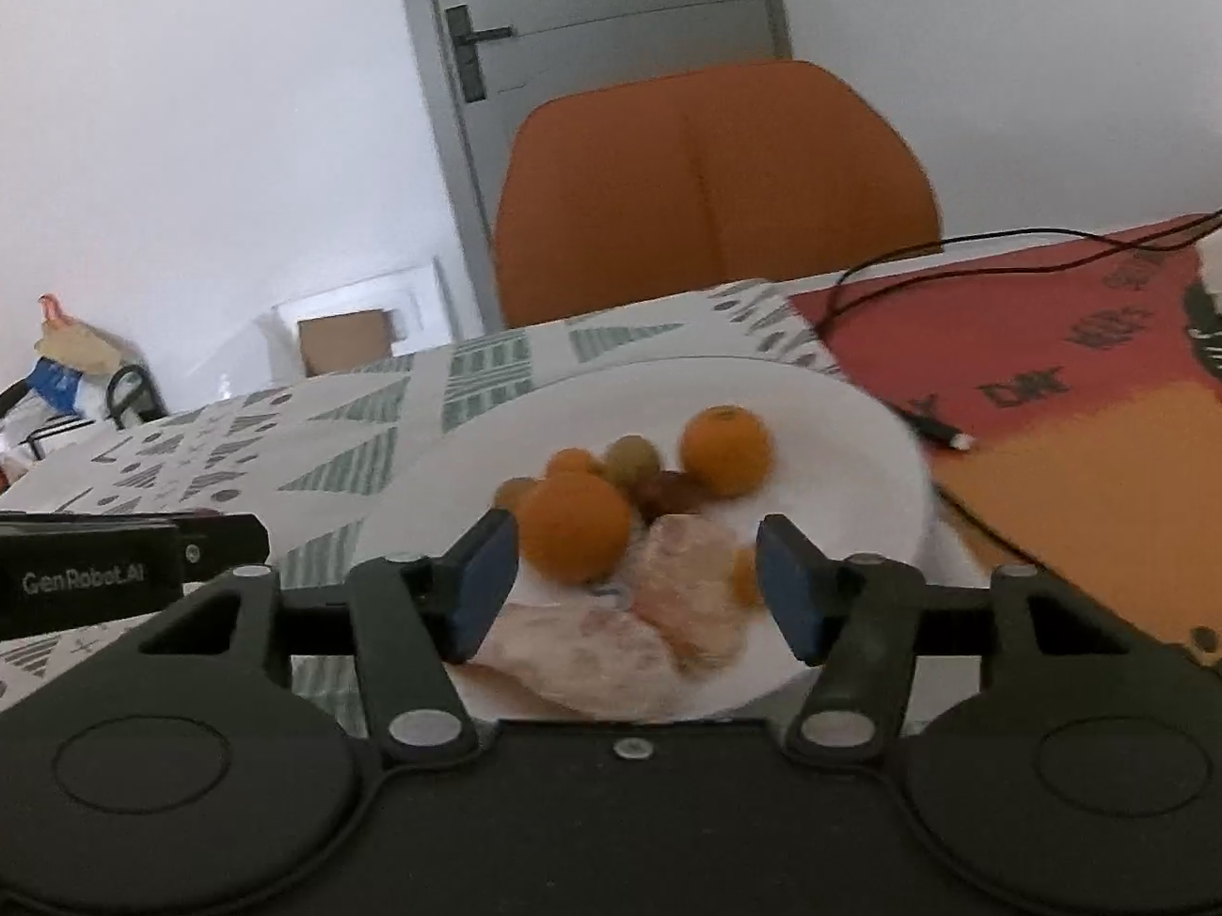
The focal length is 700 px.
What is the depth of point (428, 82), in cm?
152.6
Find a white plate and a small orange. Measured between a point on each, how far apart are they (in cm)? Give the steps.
White plate: pixel (850, 477), depth: about 24.8 cm
Small orange: pixel (725, 443), depth: about 27.3 cm
Gap in the image plane: about 4.5 cm
Depth gap = 27.3 - 24.8 = 2.5 cm
Distance = sqrt(gap in the image plane^2 + depth gap^2) = sqrt(4.5^2 + 2.5^2) = 5.1 cm
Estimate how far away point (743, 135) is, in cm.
76.6
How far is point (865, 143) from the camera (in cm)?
72.3
